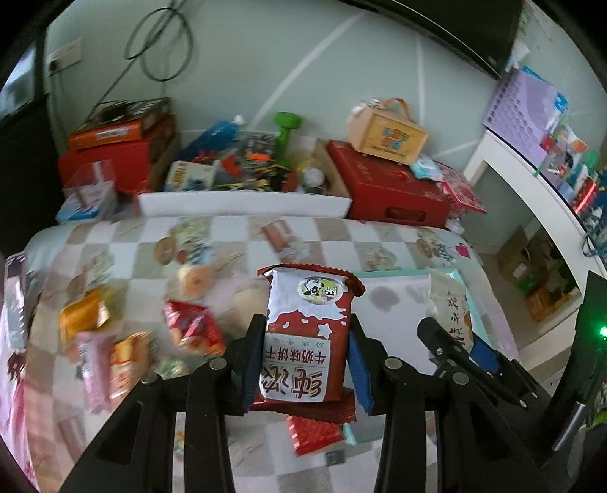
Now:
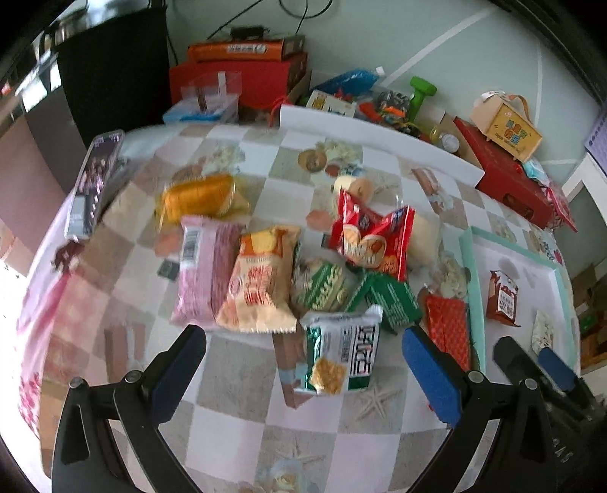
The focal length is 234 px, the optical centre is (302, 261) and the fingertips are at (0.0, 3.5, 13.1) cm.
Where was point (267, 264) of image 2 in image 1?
[127, 370]
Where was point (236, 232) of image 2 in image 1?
[110, 343]
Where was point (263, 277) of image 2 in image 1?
[126, 380]
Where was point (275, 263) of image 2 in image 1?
[133, 368]
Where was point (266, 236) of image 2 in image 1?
[125, 346]
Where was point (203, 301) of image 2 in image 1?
[102, 398]
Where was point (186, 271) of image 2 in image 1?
[87, 378]
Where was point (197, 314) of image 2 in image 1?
[102, 407]
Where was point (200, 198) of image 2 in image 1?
[82, 318]
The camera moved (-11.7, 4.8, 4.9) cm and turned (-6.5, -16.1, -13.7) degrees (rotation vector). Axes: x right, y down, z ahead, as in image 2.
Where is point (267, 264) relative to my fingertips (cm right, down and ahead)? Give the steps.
In image 1: (127, 370)
Lens distortion: too large to triangulate
Estimated depth: about 17.7 cm
Right of the camera = (x - centre x) * depth / focal length = (267 - 302) * 17.7 / 234 = -2.6 cm
Down from the camera = (y - centre y) * depth / focal length = (264 - 261) * 17.7 / 234 = 0.2 cm
Offset = (right, down, depth) - fingertips = (-2.6, 0.2, 17.7) - (0.0, 3.5, 13.1) = (-2.6, -3.3, 4.6) cm
Is that point where the fingertips would close? no
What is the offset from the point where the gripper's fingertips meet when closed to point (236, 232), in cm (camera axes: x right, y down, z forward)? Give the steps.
In image 1: (110, 343)
Lens distortion: too large to triangulate
Estimated depth: about 20.5 cm
Right of the camera = (x - centre x) * depth / focal length = (236 - 302) * 20.5 / 234 = -5.8 cm
Down from the camera = (y - centre y) * depth / focal length = (232 - 261) * 20.5 / 234 = -2.5 cm
Offset = (right, down, depth) - fingertips = (-5.8, -2.5, 20.5) - (0.0, 3.5, 13.1) = (-5.8, -6.0, 7.4) cm
Is that point where the fingertips would close? no
